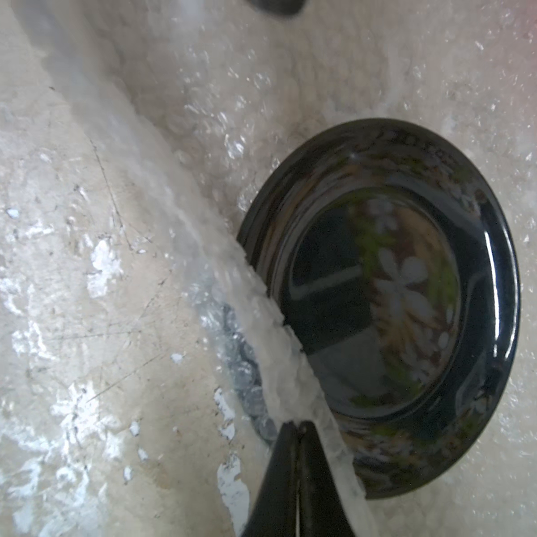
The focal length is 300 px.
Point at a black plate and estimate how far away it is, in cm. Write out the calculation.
Pixel: (374, 236)
Endpoints: (323, 132), (477, 437)
Apparent size = √((477 − 323)² + (437 − 132)²) = 342 px
True size ≈ 15.2 cm
Distance from the camera = focal length × true size ÷ apparent size = 300 × 15.2 ÷ 342 = 13.3 cm
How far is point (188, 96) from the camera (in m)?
0.120
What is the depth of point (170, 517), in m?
0.116
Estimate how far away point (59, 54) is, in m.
0.105
